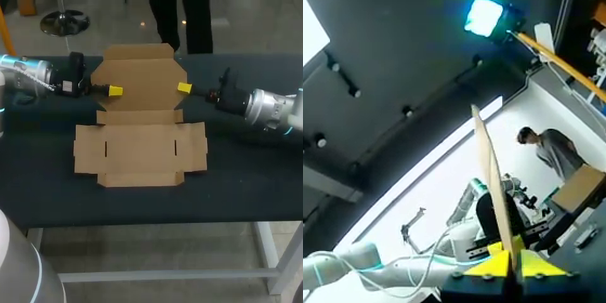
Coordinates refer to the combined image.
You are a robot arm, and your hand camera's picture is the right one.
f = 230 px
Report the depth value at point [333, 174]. 3.065 meters
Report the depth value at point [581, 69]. 3.285 meters
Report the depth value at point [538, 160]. 3.338 meters
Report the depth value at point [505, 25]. 1.112 meters
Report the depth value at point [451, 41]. 2.988 meters
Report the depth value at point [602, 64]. 2.496 meters
